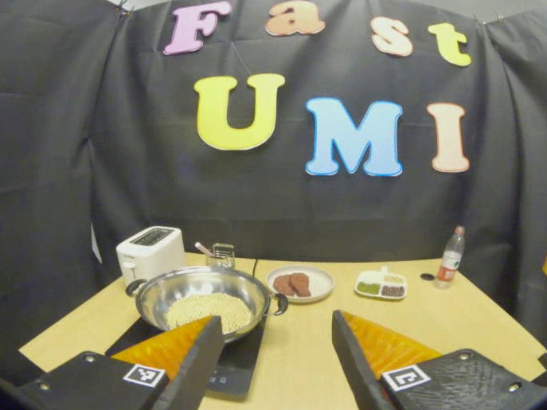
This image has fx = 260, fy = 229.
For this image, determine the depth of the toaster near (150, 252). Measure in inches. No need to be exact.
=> ~25 in
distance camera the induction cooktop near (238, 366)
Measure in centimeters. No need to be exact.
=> ~38 cm
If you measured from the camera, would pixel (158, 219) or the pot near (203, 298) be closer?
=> the pot near (203, 298)
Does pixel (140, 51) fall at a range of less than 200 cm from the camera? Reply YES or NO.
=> YES
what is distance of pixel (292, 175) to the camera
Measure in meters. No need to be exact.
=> ~0.96 m
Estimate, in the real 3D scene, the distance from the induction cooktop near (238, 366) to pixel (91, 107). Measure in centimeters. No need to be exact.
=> ~130 cm
